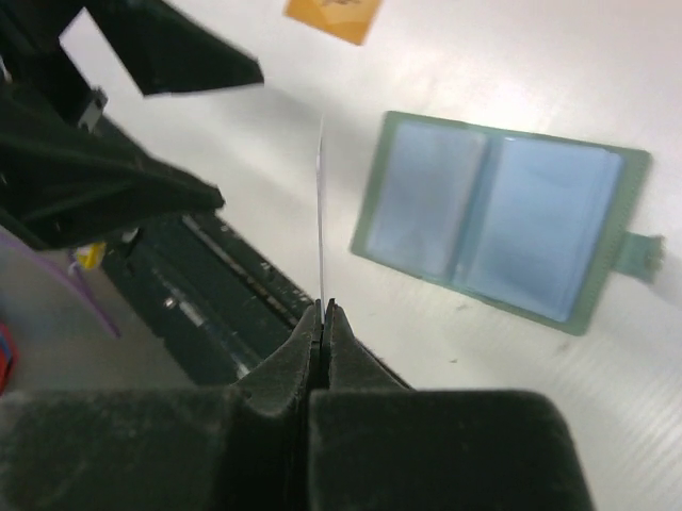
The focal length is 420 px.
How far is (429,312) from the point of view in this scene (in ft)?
0.927

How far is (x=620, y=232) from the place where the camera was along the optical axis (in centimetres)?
22.1

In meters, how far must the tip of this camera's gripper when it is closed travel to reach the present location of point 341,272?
0.170

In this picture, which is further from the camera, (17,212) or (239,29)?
(239,29)

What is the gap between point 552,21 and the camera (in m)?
0.234

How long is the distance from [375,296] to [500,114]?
14.5 centimetres

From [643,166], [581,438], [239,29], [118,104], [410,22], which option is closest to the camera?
[643,166]

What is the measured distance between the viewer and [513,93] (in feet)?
0.812

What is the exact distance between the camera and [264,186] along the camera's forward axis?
0.356 metres

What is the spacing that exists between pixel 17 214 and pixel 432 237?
216 millimetres

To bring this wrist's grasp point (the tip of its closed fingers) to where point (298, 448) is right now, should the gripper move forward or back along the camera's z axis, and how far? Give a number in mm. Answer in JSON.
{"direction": "back", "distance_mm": 91}

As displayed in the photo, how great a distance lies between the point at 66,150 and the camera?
154 mm

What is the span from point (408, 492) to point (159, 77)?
262 millimetres

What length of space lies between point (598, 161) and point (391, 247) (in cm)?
13.3

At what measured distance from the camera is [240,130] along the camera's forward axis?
369 mm

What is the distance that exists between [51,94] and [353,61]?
192mm

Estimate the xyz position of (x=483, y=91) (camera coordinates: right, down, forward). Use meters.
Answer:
(0.086, -0.103, 0.257)

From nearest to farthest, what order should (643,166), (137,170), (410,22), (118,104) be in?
(137,170)
(643,166)
(410,22)
(118,104)

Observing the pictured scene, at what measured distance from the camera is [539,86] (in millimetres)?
240

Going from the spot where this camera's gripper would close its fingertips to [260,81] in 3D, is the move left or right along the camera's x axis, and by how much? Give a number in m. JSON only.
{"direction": "left", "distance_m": 0.041}

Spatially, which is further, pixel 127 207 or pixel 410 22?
pixel 410 22

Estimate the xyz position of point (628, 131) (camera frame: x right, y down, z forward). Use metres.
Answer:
(0.150, -0.067, 0.218)

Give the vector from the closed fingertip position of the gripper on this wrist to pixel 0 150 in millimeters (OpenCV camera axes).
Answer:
(-120, -59, 2)

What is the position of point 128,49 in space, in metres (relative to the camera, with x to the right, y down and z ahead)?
(-0.116, -0.112, 0.222)

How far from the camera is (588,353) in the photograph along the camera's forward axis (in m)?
0.233

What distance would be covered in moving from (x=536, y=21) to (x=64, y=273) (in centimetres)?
59.7

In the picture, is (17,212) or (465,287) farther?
(465,287)
